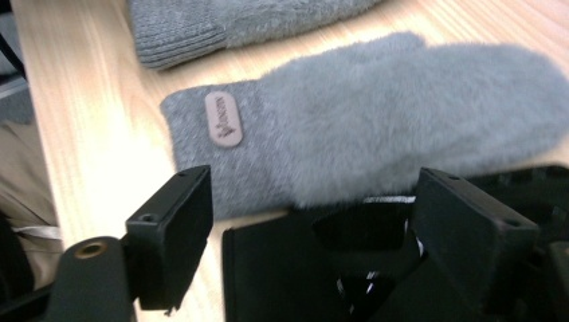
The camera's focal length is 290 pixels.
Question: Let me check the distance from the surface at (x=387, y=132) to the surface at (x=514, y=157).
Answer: 7.1 centimetres

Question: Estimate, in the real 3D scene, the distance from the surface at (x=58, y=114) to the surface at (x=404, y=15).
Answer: 26.8 centimetres

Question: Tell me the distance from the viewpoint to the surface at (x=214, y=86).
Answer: 17.0 centimetres

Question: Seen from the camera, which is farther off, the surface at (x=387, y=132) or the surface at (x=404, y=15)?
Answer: the surface at (x=404, y=15)

